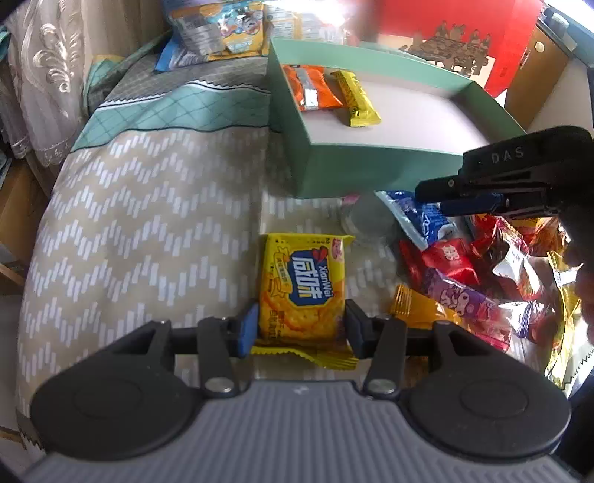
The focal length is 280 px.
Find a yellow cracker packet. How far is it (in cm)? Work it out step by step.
Location: (302, 292)
Endpoints: (261, 284), (344, 292)
Span in pixels = sqrt((344 - 261)^2 + (292 - 284)^2) = 83 px
True span ≈ 4.4 cm
Distance from the camera = focal length * true span / span in pixels = 280 * 4.4 / 83 = 14.8 cm
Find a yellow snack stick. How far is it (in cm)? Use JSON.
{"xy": [362, 113], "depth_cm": 27.9}
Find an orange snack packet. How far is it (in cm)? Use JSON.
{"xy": [312, 94], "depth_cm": 28.1}
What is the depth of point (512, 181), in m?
0.137
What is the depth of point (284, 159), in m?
0.244
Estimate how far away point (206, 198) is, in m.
0.212
